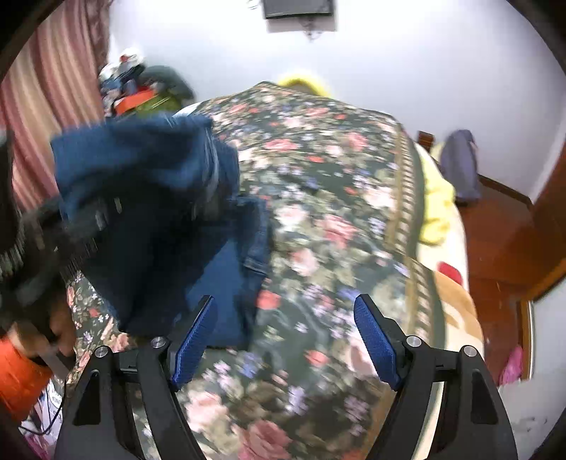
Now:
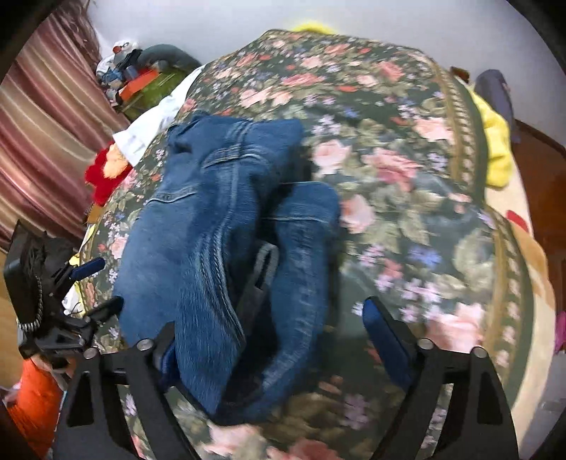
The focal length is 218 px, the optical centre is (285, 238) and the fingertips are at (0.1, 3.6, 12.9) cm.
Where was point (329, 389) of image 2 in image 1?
[277, 380]
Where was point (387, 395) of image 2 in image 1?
[320, 389]
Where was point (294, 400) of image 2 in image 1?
[251, 386]
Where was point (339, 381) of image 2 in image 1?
[285, 376]
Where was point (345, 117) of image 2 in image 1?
[307, 187]
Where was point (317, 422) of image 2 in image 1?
[269, 406]
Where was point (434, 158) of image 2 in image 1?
[374, 222]
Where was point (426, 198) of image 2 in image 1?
[357, 254]
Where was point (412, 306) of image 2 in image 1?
[338, 327]
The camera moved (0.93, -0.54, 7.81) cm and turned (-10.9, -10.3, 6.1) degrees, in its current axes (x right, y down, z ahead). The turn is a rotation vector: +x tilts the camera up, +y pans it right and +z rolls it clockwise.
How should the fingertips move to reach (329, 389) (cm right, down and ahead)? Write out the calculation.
Same point in image 1: (277, 380)
Lens distortion: large, but it mostly cancels out here
Without the rotation = (277, 380) rotated by (10.9, 10.3, -6.1) degrees = (327, 326)
Disparity in y = 326 - 389 = -63 px
Pixels from centre = 326 - 238 = 88 px
Depth = (focal length * move down - pixels from centre * move ahead) / disparity = (218 * (-0.54) - 88 * 7.81) / (-63) = (-117.72 - 687.28) / (-63) = -805 / (-63) = 12.8 cm
Right of the camera ~ 3.2 cm
Down from the camera ~ 10.9 cm
From the fingertips = (right, down, depth) - fingertips = (3.2, 10.9, 12.8) - (0.1, 3.6, 12.9) = (3.1, 7.3, -0.1) cm
If I closed now, would that point be between the fingertips? no
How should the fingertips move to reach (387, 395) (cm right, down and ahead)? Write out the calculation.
Same point in image 1: (320, 389)
Lens distortion: too large to triangulate
Depth ~ 11.6 cm
Right of the camera ~ 7.5 cm
Down from the camera ~ 11.4 cm
From the fingertips = (right, down, depth) - fingertips = (7.5, 11.4, 11.6) - (0.1, 3.6, 12.9) = (7.4, 7.8, -1.3) cm
If I closed now, would that point be between the fingertips? no
